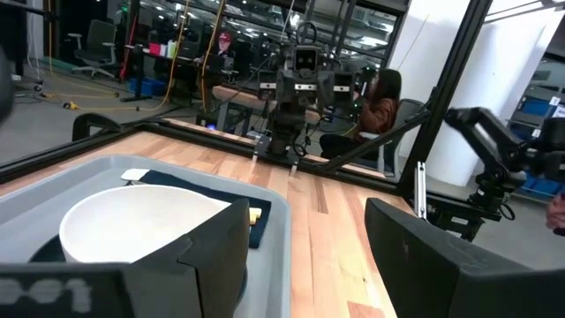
How should the TCP move, along its own three axes, to reach the bowl at (142, 224)? Left by 16.9 centimetres; down by 11.8 centimetres; forward by 17.6 centimetres.
